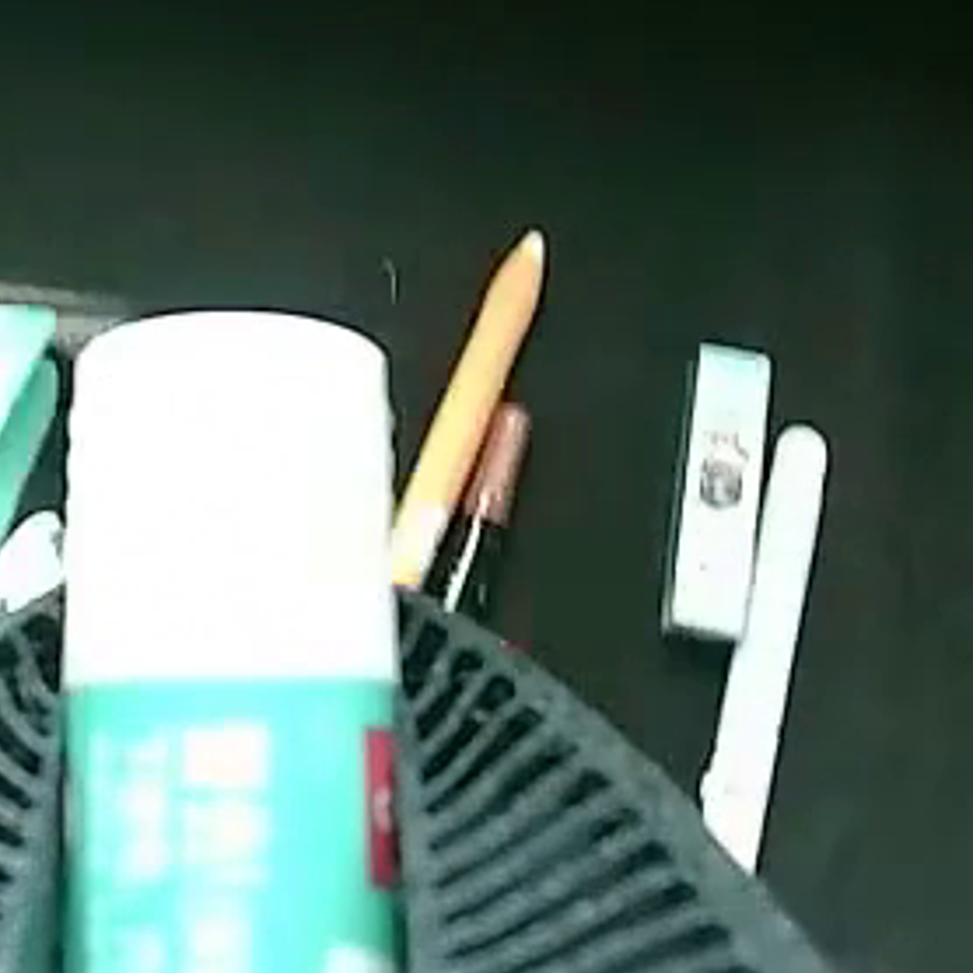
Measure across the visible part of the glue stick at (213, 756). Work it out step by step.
Actual size ≈ 2.2 cm
Edge pixels: (68, 757), (390, 755)
Apparent size = √((390 - 68)² + (757 - 755)²) = 322 px
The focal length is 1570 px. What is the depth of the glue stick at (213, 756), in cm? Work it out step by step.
Depth = focal length · actual size / apparent size = 1570 · 2.2 / 322 = 10.7 cm
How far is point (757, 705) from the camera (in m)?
0.359
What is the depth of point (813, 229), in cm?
40.7
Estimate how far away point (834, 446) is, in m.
0.383
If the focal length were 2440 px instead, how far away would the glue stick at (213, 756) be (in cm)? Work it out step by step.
Depth = focal length · actual size / apparent size = 2440 · 2.2 / 322 = 16.7 cm
